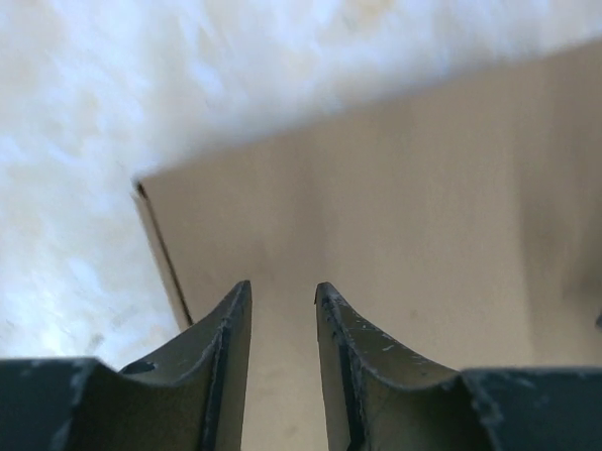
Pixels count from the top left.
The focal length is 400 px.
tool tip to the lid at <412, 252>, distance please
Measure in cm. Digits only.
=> 9.2
